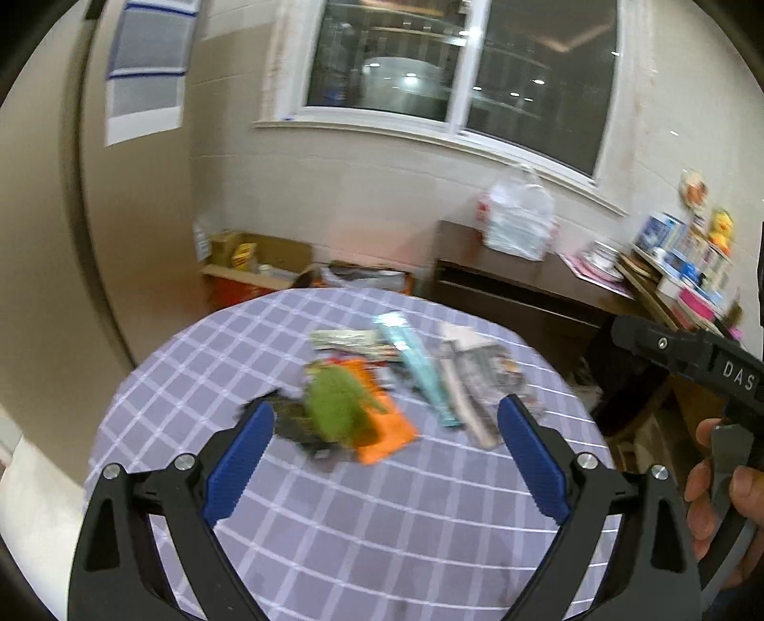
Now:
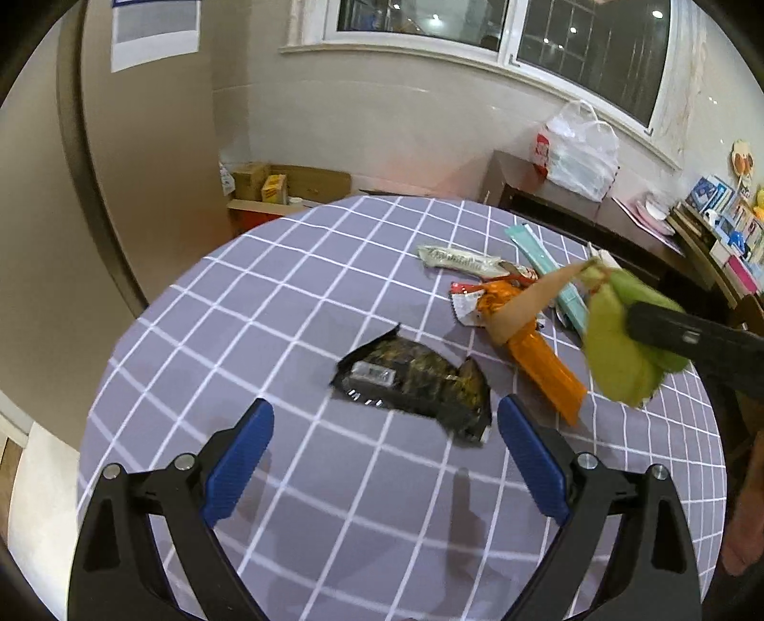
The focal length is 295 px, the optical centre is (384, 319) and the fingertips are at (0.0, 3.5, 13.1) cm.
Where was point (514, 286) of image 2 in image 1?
[371, 363]
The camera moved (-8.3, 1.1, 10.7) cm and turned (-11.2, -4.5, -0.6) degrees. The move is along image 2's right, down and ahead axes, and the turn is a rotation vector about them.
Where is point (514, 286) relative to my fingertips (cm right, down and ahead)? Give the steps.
Same point in image 1: (371, 363)
Lens distortion: too large to triangulate
Estimated depth: about 19.8 cm
Right of the camera: about 9.4 cm
Down from the camera: about -2.4 cm
From the fingertips = (right, down, depth) - fingertips = (9.4, -2.4, 19.8) - (0.0, 3.5, 13.1) = (9.4, -5.9, 6.7) cm
Is that point where the fingertips would close? no
